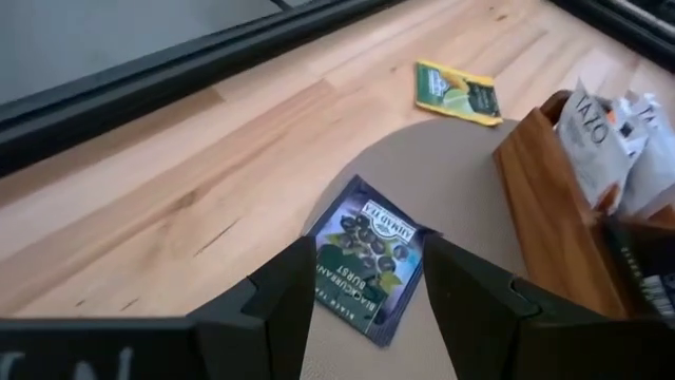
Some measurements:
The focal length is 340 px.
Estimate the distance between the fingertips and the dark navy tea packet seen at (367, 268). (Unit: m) 0.076
